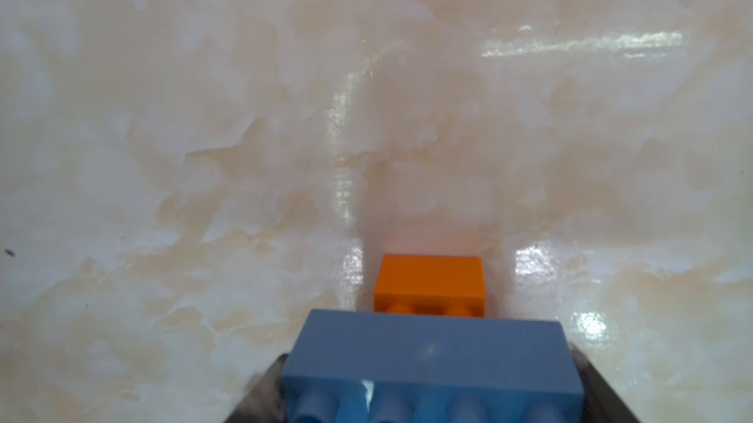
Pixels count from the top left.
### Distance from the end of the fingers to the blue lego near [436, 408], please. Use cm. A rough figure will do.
2

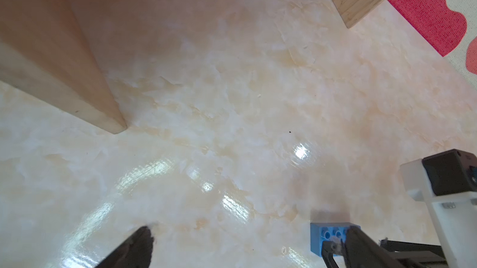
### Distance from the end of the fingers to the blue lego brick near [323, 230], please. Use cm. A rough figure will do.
18

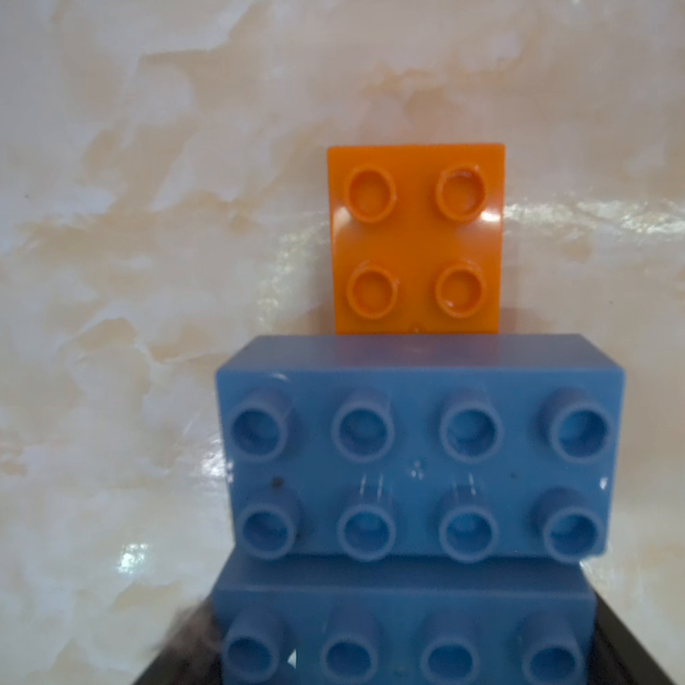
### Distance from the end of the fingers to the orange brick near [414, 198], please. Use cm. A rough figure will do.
8

